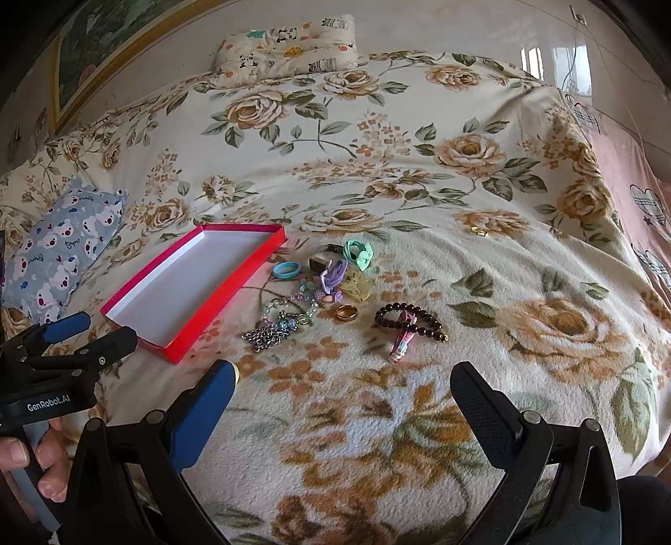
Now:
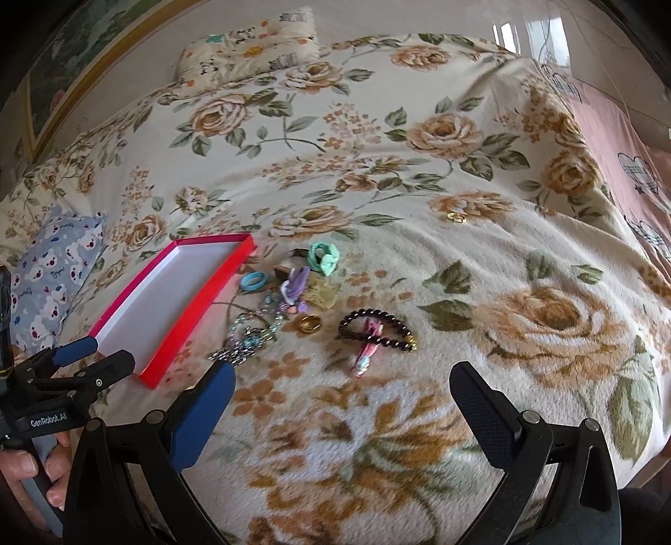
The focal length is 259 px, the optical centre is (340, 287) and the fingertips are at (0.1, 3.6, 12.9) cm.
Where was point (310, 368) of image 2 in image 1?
[348, 352]
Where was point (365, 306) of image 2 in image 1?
[399, 300]
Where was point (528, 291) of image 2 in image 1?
[542, 300]
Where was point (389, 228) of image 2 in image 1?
[418, 234]
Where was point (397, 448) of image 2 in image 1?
[434, 425]
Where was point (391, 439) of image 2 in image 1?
[429, 417]
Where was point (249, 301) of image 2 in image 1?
[282, 288]
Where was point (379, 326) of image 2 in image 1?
[414, 318]
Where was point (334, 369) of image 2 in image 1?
[371, 353]
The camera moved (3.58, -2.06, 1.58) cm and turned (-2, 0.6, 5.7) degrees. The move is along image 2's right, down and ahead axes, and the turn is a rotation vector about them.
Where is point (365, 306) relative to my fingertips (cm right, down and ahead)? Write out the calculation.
Same point in image 1: (399, 300)
Lens distortion: small
Without the rotation = (399, 300) rotated by (2, -0.6, -5.7) degrees = (397, 285)
Shift in x = 397 − 365 = 32 px
Pixels from centre = 397 − 340 = 57 px
Depth = (focal length × move right − pixels from centre × move ahead) ÷ shift = (259 × 3.58 − 57 × 1.58) ÷ 32 = (927.22 − 90.06) ÷ 32 = 837.16 ÷ 32 = 26.2 cm
Right of the camera = (x − centre x) × depth ÷ focal length = (365 − 340) × 26.2 ÷ 259 = 2.5 cm
Down from the camera = (y − centre y) × depth ÷ focal length = (306 − 287) × 26.2 ÷ 259 = 1.9 cm
Offset = (right, down, depth) − fingertips = (2.5, 1.9, 26.2) − (0.1, 3.6, 12.9) = (2.4, -1.7, 13.3) cm
Is that point where the fingertips would close? no
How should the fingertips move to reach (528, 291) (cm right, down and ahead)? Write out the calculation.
Same point in image 1: (542, 300)
Lens distortion: too large to triangulate
Depth by eye ≈ 22.2 cm
Right of the camera ≈ 19.9 cm
Down from the camera ≈ 0.4 cm
Offset = (right, down, depth) − fingertips = (19.9, 0.4, 22.2) − (0.1, 3.6, 12.9) = (19.8, -3.2, 9.3) cm
Is that point where the fingertips would close? no
